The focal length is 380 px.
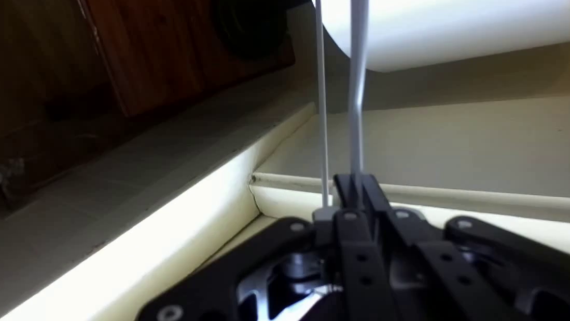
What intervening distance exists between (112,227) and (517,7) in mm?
467

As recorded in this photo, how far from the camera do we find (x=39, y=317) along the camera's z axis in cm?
34.5

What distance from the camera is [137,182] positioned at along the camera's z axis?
1.921 feet

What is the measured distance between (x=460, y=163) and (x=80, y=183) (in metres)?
0.69

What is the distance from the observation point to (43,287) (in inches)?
13.96

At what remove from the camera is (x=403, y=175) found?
356mm

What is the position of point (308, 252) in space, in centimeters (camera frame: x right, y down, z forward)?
(0.7, 2.9, 11.9)

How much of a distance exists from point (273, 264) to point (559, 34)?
0.38 m

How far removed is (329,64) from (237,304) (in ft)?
2.65

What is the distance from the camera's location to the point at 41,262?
1.450 feet

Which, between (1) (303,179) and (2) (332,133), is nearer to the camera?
(1) (303,179)

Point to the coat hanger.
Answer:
(358,42)

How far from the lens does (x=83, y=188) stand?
2.315ft

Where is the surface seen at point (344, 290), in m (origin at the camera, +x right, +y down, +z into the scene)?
(0.013, 0.029, 0.086)

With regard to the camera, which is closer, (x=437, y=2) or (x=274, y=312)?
(x=274, y=312)

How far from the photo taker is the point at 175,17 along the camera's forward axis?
609 millimetres

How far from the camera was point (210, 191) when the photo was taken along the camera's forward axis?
1.510 feet

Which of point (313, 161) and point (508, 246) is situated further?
point (313, 161)
